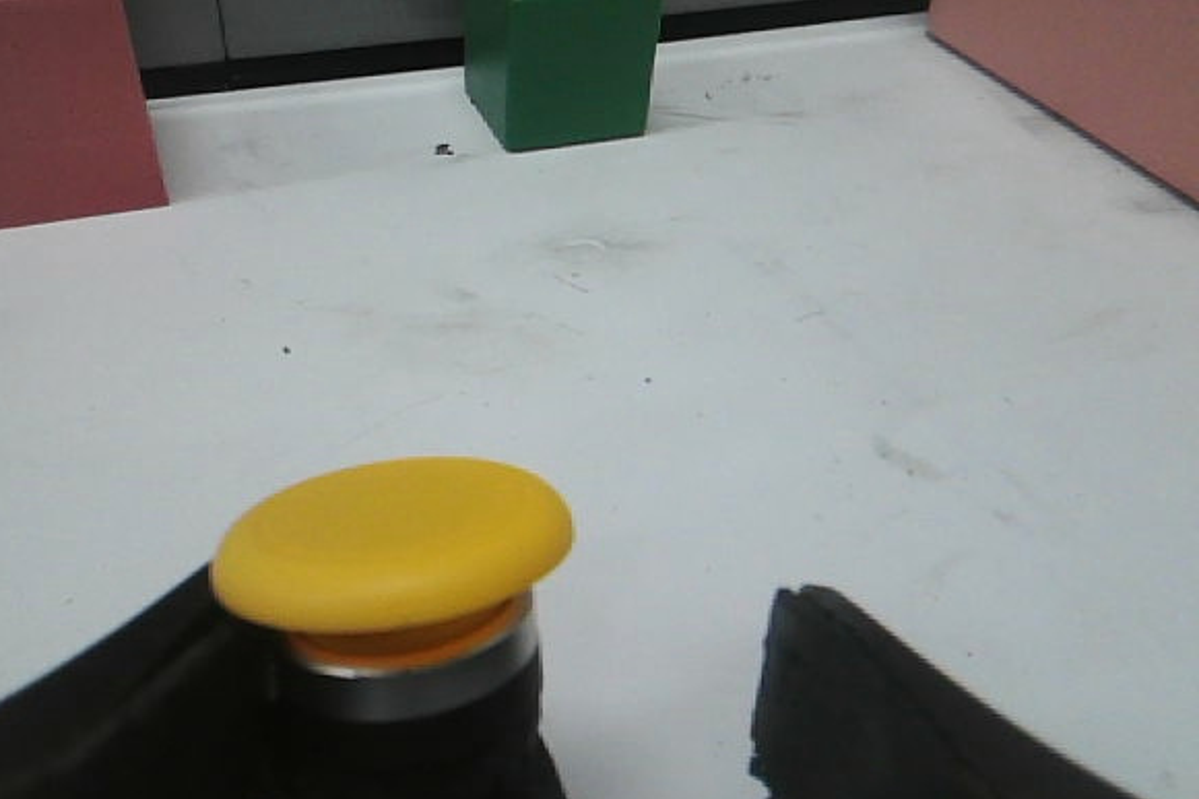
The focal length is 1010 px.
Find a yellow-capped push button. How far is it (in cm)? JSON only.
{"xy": [422, 541], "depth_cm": 10.2}
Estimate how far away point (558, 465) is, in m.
0.218
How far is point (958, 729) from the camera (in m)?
0.081
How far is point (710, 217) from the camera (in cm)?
29.8
